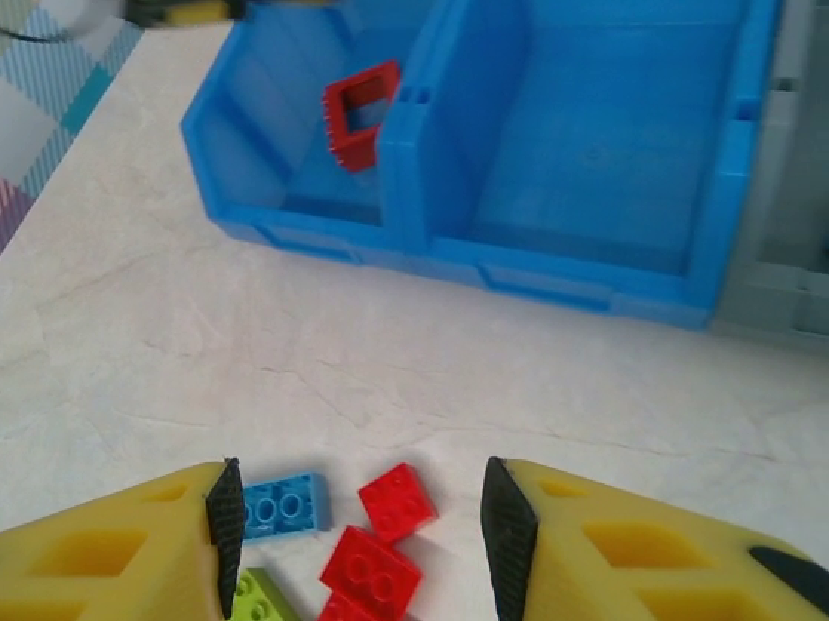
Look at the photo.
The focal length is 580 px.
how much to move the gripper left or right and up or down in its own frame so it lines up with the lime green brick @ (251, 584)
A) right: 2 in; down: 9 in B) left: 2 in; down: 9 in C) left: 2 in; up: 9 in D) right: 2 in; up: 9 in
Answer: B) left: 2 in; down: 9 in
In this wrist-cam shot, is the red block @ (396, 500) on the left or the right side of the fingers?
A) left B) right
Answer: B) right
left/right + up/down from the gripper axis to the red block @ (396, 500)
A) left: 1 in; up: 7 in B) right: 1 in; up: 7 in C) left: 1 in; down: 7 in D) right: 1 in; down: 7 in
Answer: D) right: 1 in; down: 7 in
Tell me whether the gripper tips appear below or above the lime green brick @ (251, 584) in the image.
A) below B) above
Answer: B) above
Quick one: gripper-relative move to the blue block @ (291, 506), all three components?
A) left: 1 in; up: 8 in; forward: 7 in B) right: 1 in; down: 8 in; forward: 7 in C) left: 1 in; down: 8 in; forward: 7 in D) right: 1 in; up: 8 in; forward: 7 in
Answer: C) left: 1 in; down: 8 in; forward: 7 in
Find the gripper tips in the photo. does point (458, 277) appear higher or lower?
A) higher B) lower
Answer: A) higher
